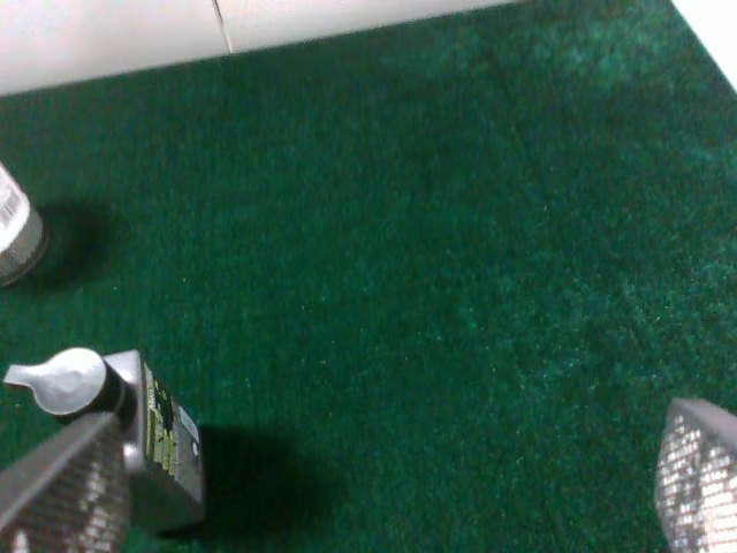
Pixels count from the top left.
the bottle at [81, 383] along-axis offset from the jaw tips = 16 cm
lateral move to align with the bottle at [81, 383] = 13 cm left
